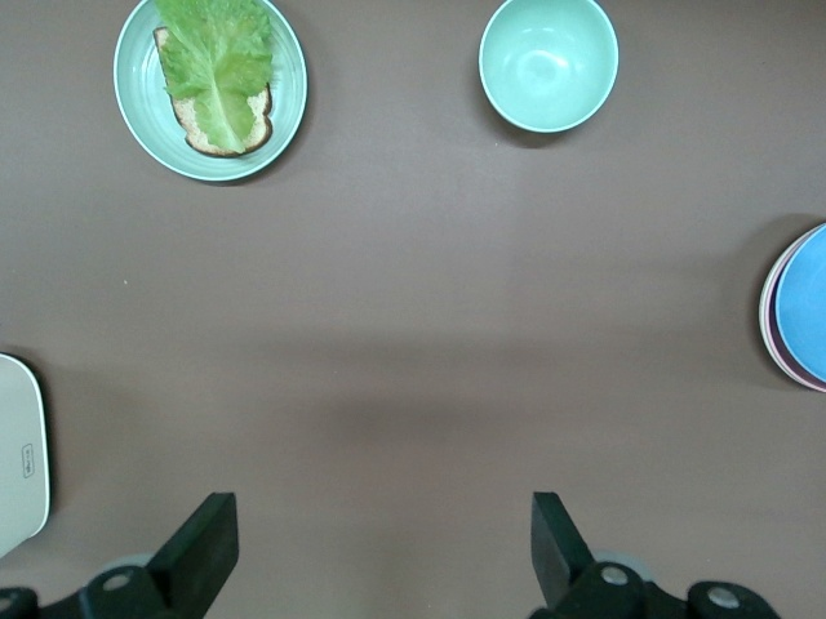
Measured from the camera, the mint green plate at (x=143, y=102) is 53 centimeters away.
